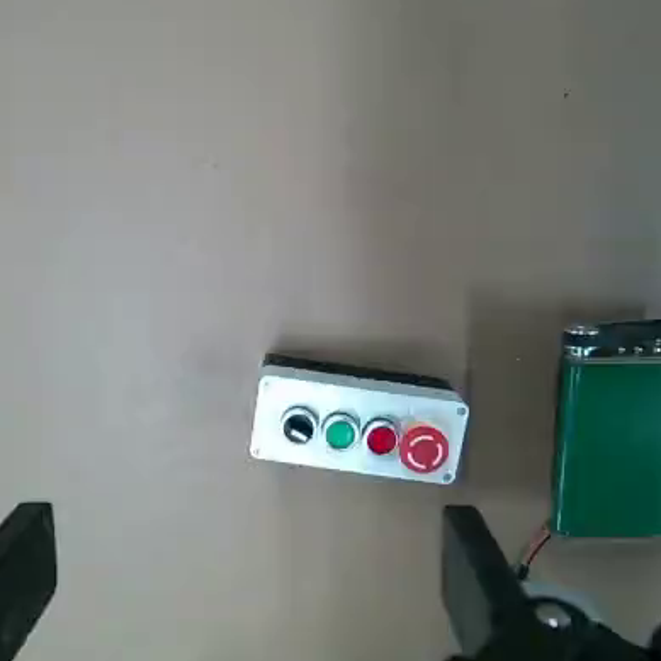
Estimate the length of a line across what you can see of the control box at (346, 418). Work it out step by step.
Real span: about 16.9 cm
Edges: (257, 405), (464, 436)
Apparent span = sqrt((464 - 257)^2 + (436 - 405)^2) = 209 px
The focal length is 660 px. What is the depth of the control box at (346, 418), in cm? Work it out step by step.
Depth = focal length * real span / apparent span = 660 * 16.9 / 209 = 53.4 cm
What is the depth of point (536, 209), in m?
0.568
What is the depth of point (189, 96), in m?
0.549
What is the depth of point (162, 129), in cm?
55.3
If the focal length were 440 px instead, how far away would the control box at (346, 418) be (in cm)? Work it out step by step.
Depth = focal length * real span / apparent span = 440 * 16.9 / 209 = 35.6 cm
